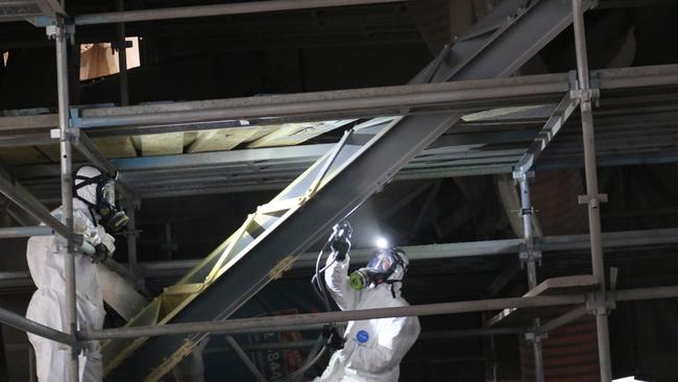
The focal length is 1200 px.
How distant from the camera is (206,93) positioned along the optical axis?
11008 mm

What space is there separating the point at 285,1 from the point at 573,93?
1.57 meters

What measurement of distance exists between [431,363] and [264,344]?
2639mm

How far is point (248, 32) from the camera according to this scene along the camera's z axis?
10.5 meters

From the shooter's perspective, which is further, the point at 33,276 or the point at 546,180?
the point at 546,180

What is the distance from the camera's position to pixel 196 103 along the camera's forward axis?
19.9ft

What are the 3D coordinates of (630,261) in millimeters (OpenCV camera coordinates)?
(2264, 547, 9320)

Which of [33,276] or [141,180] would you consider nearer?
[33,276]

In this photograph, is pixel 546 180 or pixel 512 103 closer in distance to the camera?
pixel 512 103

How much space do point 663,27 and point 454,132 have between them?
12.0 ft

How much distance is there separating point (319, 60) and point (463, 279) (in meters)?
2.53

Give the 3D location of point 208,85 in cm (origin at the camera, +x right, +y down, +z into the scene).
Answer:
(-120, -97, 1102)

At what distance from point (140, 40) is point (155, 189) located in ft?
11.3

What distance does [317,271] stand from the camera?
25.8ft

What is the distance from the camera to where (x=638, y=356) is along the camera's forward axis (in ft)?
36.5

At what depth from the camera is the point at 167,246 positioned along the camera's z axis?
9.73 meters

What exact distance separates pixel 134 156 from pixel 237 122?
113cm

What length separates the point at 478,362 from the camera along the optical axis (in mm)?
11312

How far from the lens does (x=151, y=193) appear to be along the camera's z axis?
27.2 feet

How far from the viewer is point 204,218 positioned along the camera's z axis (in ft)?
35.9

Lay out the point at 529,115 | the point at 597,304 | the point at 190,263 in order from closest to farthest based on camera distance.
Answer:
the point at 597,304 < the point at 529,115 < the point at 190,263

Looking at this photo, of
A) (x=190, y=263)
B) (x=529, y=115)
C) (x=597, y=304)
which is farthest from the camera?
(x=190, y=263)

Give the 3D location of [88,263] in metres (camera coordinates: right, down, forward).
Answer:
(-1.37, 0.39, 6.54)
